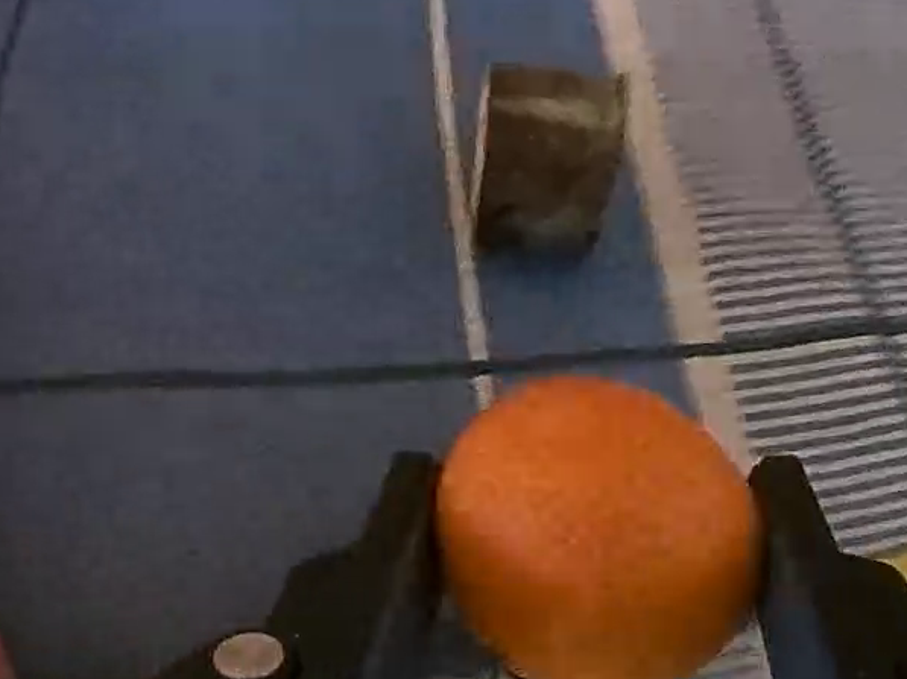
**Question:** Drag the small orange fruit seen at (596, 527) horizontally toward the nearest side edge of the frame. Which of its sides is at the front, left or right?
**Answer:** Right

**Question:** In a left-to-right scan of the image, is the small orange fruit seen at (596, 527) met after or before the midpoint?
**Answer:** After

